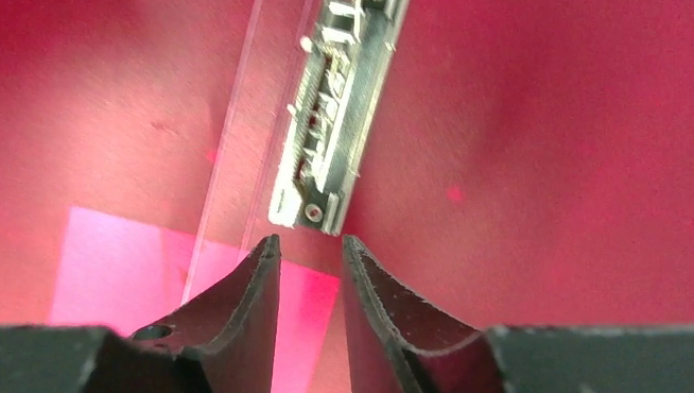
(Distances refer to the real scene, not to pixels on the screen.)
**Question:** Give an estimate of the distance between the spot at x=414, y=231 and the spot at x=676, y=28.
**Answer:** Approximately 5.0 in.

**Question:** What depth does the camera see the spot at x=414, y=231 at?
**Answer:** Approximately 7.5 in.

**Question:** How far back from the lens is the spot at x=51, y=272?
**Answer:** Approximately 7.2 in.

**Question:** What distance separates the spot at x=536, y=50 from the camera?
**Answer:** Approximately 7.1 in.

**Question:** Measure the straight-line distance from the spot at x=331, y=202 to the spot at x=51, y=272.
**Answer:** Approximately 4.8 in.

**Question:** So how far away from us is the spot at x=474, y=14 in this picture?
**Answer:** Approximately 6.9 in.

